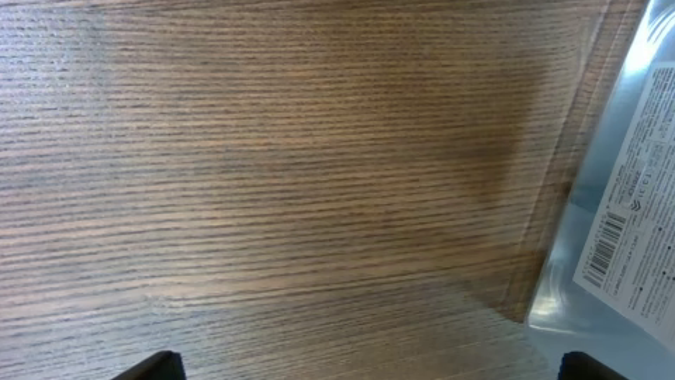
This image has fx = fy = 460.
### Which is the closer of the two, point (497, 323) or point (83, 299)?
point (83, 299)

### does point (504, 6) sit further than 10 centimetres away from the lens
yes

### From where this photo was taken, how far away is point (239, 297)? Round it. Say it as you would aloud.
seventeen centimetres

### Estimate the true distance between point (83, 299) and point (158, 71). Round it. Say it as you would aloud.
eight centimetres

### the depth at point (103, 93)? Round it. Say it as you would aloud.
fourteen centimetres

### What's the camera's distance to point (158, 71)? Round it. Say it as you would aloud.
fifteen centimetres

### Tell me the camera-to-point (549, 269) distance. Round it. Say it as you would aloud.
nineteen centimetres

